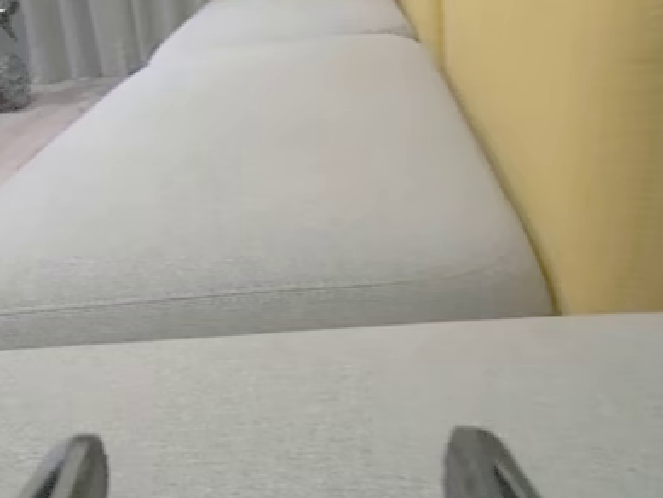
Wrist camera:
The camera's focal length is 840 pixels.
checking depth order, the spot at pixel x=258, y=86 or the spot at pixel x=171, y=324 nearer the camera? The spot at pixel x=171, y=324
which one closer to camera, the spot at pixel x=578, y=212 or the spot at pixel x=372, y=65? The spot at pixel x=578, y=212
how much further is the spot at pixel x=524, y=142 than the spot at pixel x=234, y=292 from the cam ~17.7 cm
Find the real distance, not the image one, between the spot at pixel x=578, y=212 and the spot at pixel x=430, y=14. ~114.5 cm
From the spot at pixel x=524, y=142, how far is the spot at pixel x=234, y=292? ~33.1 cm
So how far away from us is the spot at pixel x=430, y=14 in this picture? ~170.7 cm
